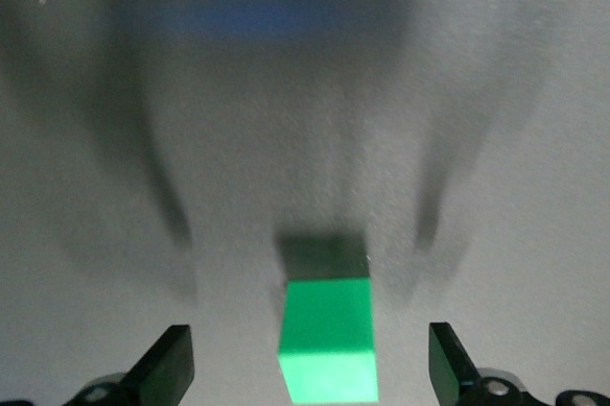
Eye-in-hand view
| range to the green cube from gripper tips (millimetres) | 28 |
